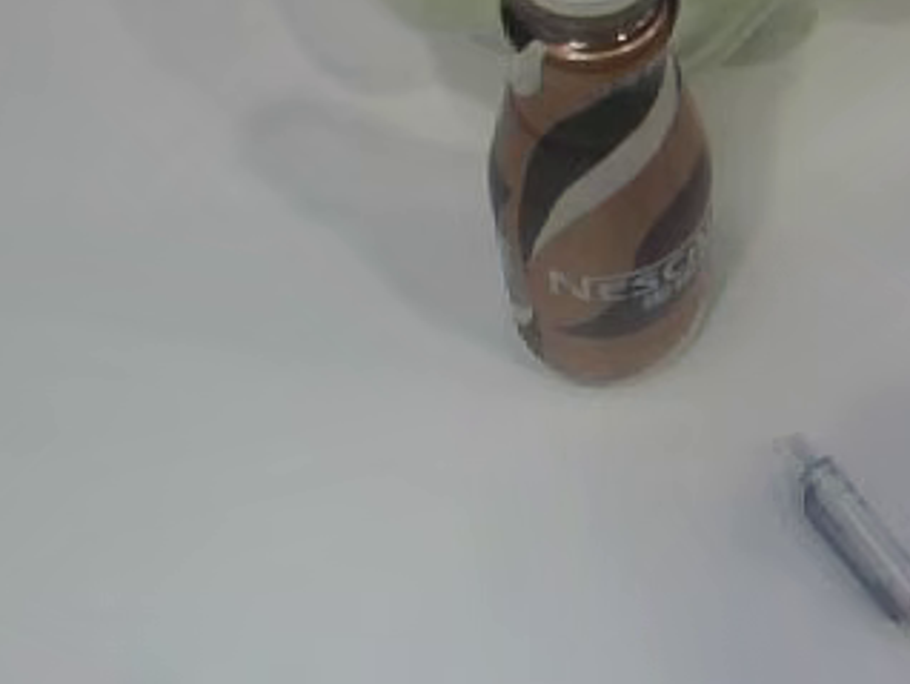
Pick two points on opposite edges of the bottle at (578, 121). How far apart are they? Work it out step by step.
Actual span ~ 4.7 cm
Endpoints: (499, 121), (699, 121)
Span in pixels = 699 - 499 = 200 px
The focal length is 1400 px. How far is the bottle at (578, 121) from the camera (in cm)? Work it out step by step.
Depth = focal length * actual span / span in pixels = 1400 * 4.7 / 200 = 32.9 cm
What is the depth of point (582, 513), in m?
0.401
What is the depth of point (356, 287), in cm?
42.9
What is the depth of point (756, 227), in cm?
43.6
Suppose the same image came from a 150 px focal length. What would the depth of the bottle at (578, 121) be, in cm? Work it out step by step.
Depth = focal length * actual span / span in pixels = 150 * 4.7 / 200 = 3.5 cm
